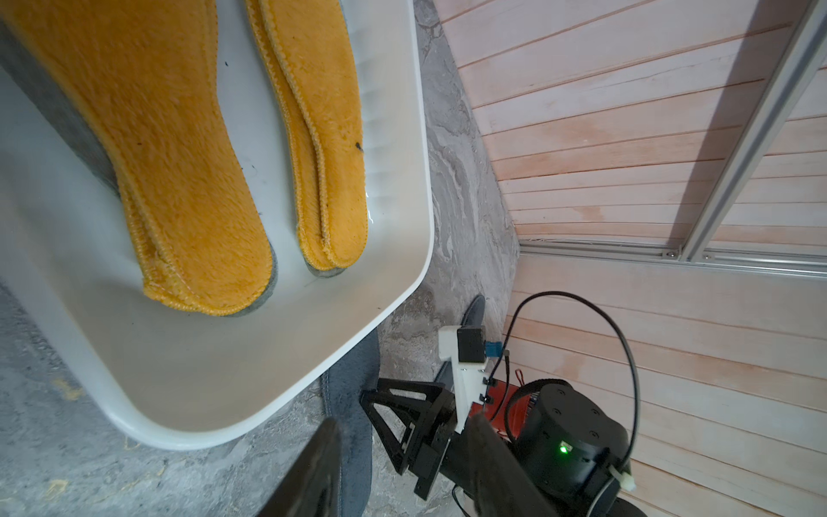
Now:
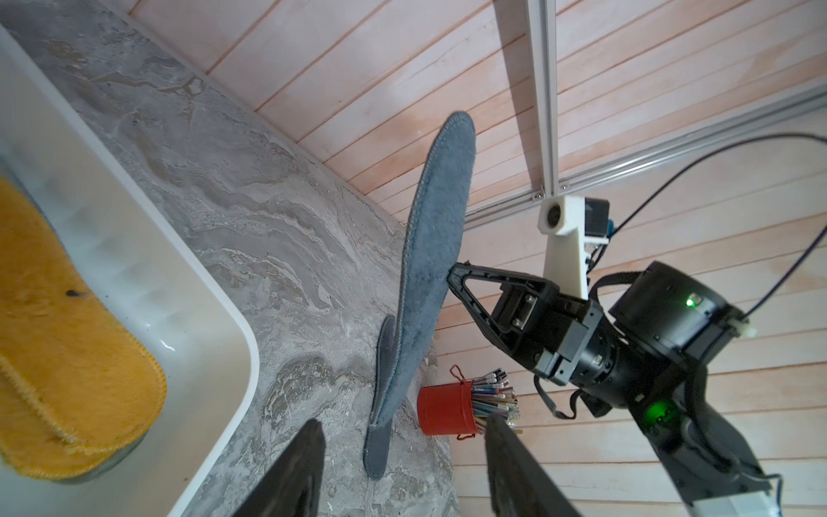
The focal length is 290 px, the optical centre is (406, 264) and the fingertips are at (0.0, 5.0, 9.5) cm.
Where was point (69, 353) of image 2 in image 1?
[346, 184]
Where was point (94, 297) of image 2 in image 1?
[362, 156]
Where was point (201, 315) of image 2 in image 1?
[405, 208]
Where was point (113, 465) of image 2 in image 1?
[330, 276]
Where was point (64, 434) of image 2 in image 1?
[325, 236]
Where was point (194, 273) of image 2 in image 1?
[424, 176]
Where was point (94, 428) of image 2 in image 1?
[336, 243]
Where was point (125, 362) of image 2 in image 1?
[359, 211]
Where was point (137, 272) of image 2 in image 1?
[381, 152]
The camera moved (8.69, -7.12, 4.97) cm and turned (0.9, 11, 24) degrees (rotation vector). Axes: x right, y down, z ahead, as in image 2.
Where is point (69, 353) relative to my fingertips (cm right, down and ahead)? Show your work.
In image 1: (346, 184)
Lens distortion: small
With the camera's turn undone = (346, 184) rotated by (-0.9, -11, -24) degrees = (258, 229)
Disparity in x = 258 - 69 = 189 px
Pixels from centre = 258 - 406 = -148 px
Depth = (focal length × move right - pixels from centre × move ahead) / disparity = (290 × 8.69 - (-148) × 4.97) / 189 = (2520.1 - (-735.56)) / 189 = 3255.66 / 189 = 17.2 cm
Right of the camera ≈ -20.1 cm
Down from the camera ≈ 4.9 cm
Offset = (right, down, depth) - fingertips = (-20.1, 4.9, 17.2) - (0.0, 5.0, 9.5) = (-20.1, -0.1, 7.7) cm
Between the fingers? no
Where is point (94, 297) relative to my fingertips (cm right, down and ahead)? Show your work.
In image 1: (362, 156)
Lens distortion: small
With the camera's turn undone = (362, 156) rotated by (-0.9, -11, -24) degrees = (262, 195)
Disparity in x = 262 - 94 = 168 px
Pixels from centre = 262 - 406 = -144 px
Depth = (focal length × move right - pixels from centre × move ahead) / disparity = (290 × 8.69 - (-144) × 4.97) / 168 = (2520.1 - (-715.68)) / 168 = 3235.78 / 168 = 19.3 cm
Right of the camera ≈ -20.9 cm
Down from the camera ≈ 2.0 cm
Offset = (right, down, depth) - fingertips = (-20.9, 2.0, 19.3) - (0.0, 5.0, 9.5) = (-20.9, -3.0, 9.8) cm
Between the fingers? no
